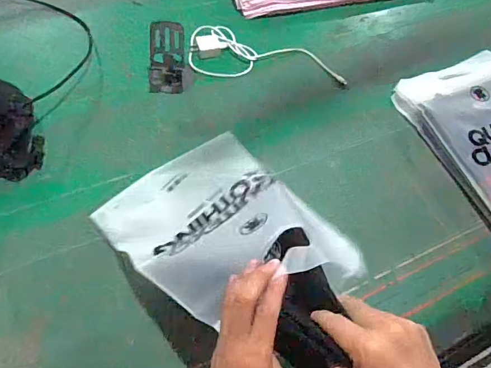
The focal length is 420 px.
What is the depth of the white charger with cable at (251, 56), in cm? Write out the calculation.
Edges: (188, 66), (344, 78)
Actual size ≈ 30.9 cm
Apparent size = √((344 - 188)² + (78 - 66)²) = 156 px
Distance from the camera = focal length × actual size / apparent size = 420 × 30.9 / 156 = 83.2 cm
